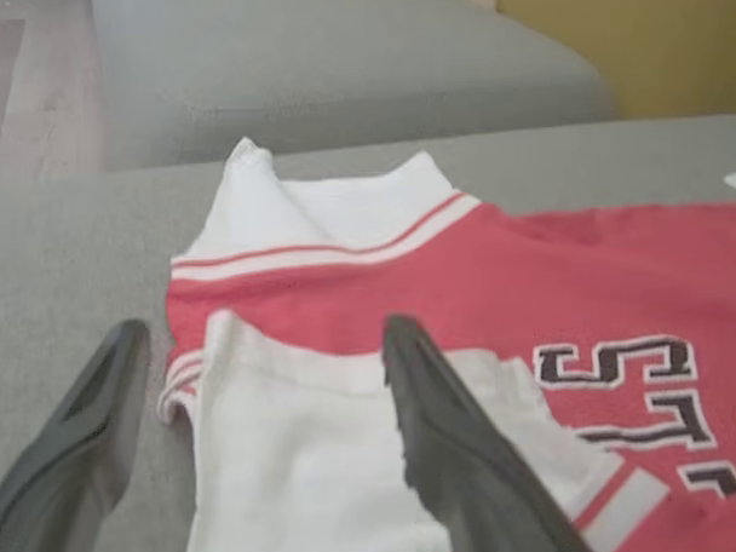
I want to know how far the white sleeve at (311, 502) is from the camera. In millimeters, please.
It's 162 mm away.

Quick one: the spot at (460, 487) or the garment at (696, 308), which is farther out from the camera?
The garment at (696, 308) sits farther back.

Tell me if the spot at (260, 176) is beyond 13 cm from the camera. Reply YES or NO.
YES

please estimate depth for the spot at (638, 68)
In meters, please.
Looks like 0.787 m.

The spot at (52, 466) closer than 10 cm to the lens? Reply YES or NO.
YES

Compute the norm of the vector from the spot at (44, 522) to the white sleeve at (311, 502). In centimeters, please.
That's roughly 10.8 cm.

